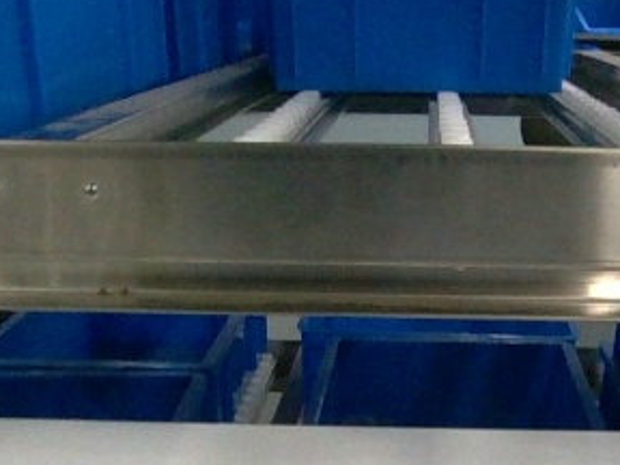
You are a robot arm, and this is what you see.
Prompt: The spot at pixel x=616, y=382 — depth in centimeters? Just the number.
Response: 107.4

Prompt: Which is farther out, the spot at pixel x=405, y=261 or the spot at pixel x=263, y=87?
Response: spot at pixel x=263, y=87

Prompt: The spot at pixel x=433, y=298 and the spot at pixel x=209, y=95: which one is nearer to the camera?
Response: spot at pixel x=433, y=298

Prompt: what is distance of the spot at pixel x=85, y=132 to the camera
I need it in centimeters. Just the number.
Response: 60.4

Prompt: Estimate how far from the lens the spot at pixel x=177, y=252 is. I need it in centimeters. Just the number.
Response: 51.5

